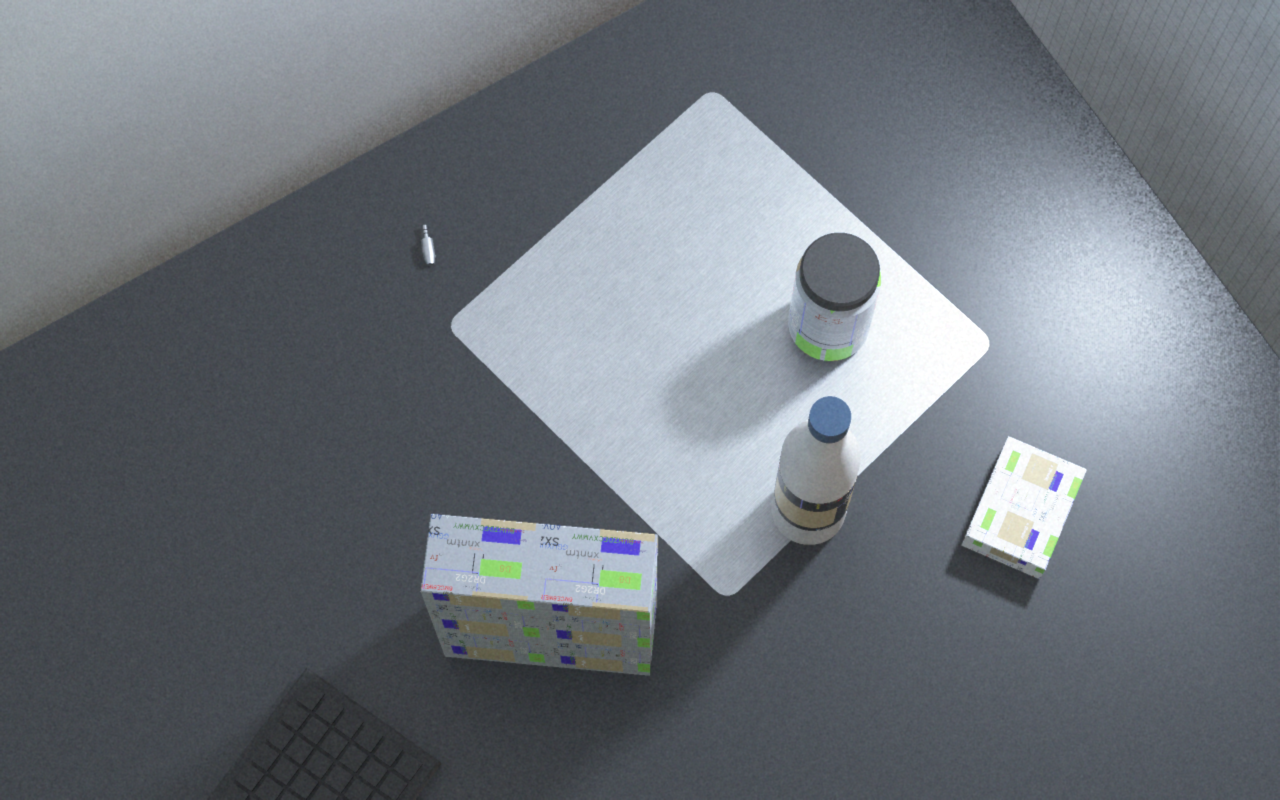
the point at x=607, y=449 observed depth (m) = 1.84
the jar near x=834, y=296 observed depth (m) = 1.75
the plug near x=428, y=248 observed depth (m) = 1.89
the box near x=1024, y=507 observed depth (m) = 1.80
the point at x=1243, y=218 observed depth (m) = 2.09
